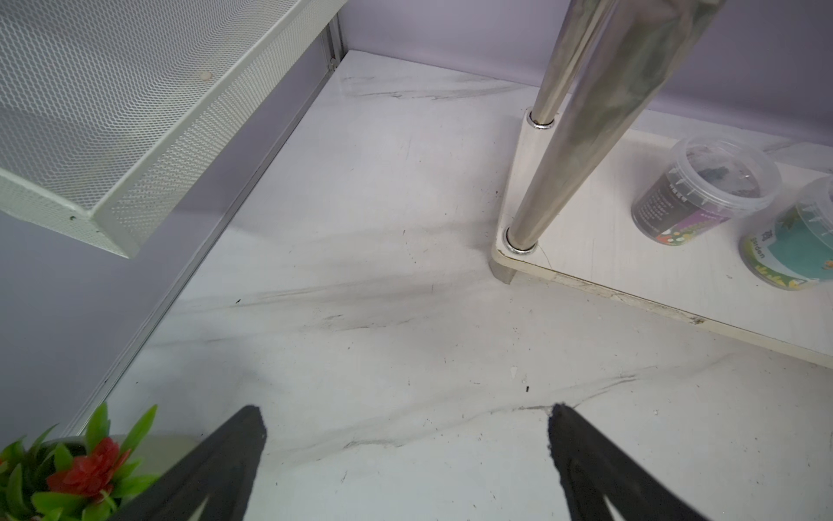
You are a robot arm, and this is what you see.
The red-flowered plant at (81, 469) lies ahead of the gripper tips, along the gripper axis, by 2.3cm.
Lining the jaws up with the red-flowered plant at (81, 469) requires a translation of 16.4cm to the left and 6.7cm down.
